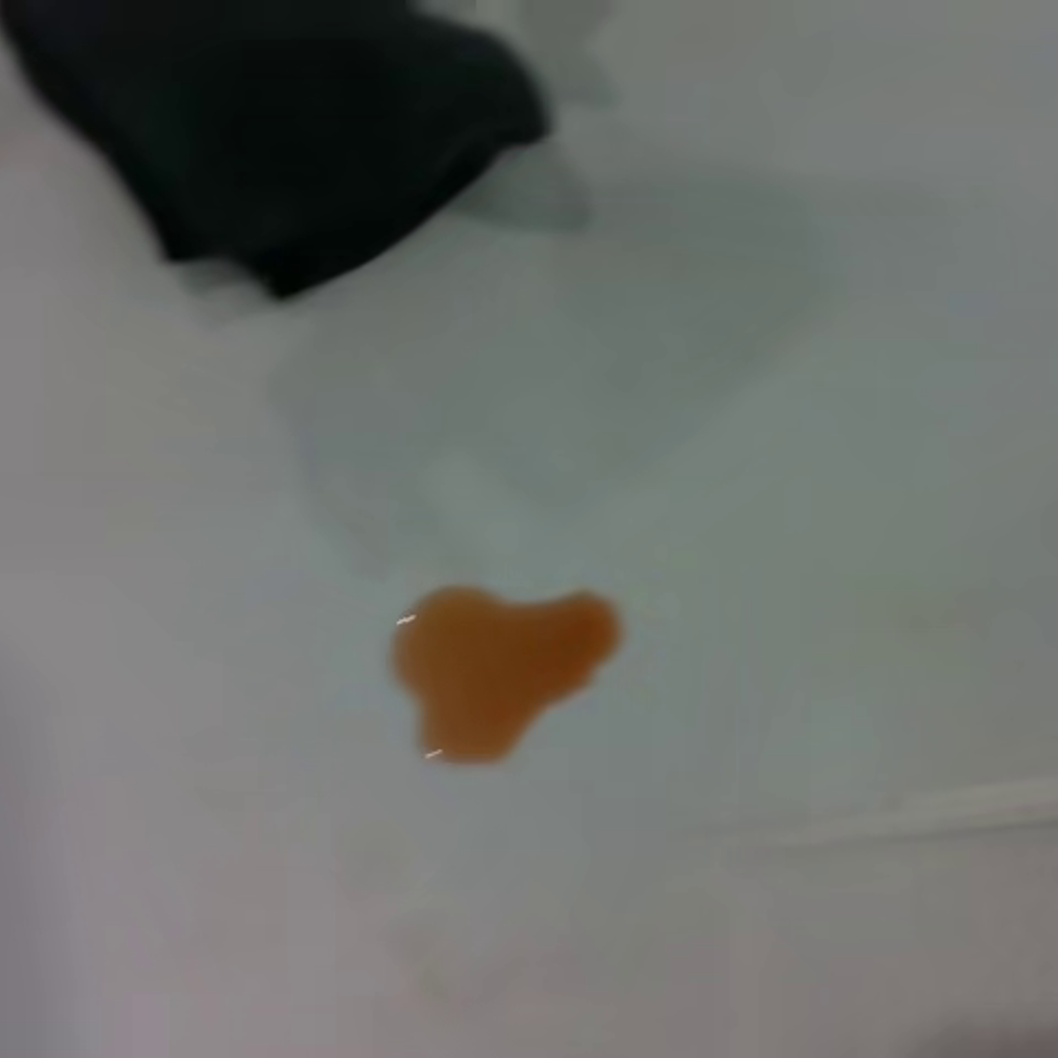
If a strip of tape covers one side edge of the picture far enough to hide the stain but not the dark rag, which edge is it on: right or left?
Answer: right
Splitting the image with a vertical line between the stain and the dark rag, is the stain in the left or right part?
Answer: right
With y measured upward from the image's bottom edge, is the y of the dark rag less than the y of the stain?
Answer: no
